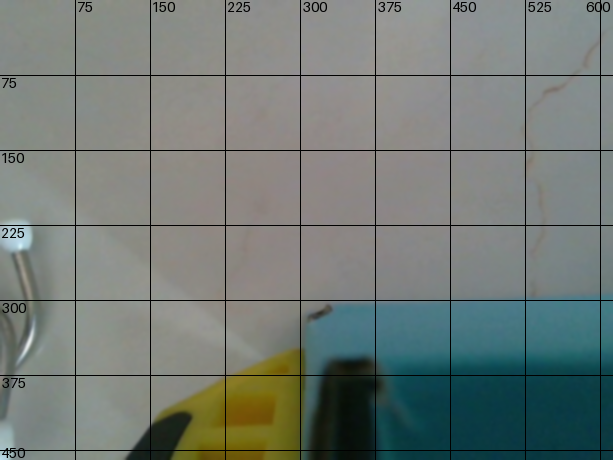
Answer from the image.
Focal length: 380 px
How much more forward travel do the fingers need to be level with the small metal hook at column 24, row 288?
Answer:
roughly 2.0 inches
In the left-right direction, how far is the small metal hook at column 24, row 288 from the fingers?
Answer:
left by 4.4 inches
